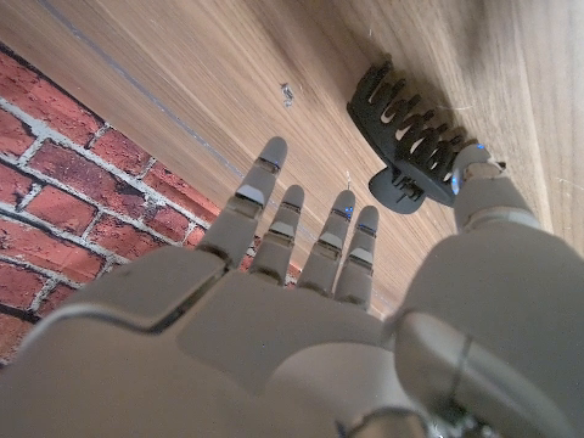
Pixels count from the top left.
the depth at the surface at (258, 130)?
Options: 0.290 meters | 0.846 meters | 0.495 meters
Answer: 0.290 meters
Depth to the surface at (13, 332), please.
Options: 1.053 meters | 0.523 meters | 0.368 meters | 0.742 meters
Answer: 0.523 meters
Which of the surface at (78, 228) and the surface at (215, 45) is at the front, depth-wise?
Options: the surface at (215, 45) | the surface at (78, 228)
Answer: the surface at (215, 45)
How far does the camera sit from the surface at (247, 135)?
Options: 0.651 meters | 0.149 meters | 0.071 meters | 0.311 meters
Answer: 0.311 meters
At what distance from the camera does the surface at (462, 16) appear?
Options: 0.067 meters | 0.116 meters
Answer: 0.116 meters
